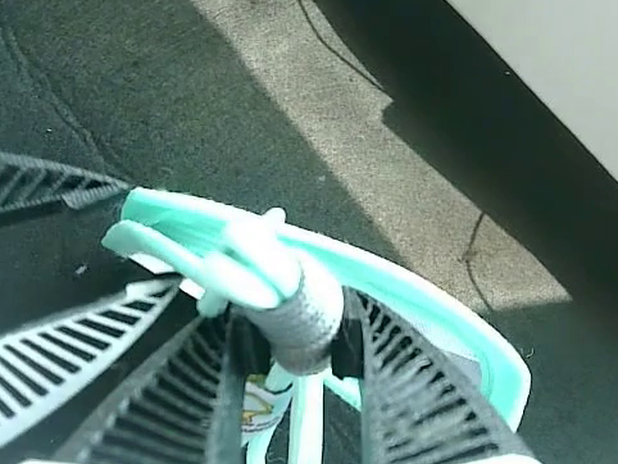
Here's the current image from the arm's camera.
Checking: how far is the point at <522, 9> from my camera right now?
It's roughly 387 millimetres from the lens.

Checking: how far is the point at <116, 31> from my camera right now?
It's roughly 405 millimetres from the lens.

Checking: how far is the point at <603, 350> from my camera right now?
It's roughly 395 millimetres from the lens.

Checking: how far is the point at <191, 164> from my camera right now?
It's roughly 385 millimetres from the lens.

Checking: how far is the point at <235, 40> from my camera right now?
It's roughly 421 millimetres from the lens.

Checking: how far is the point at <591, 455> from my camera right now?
It's roughly 368 millimetres from the lens.

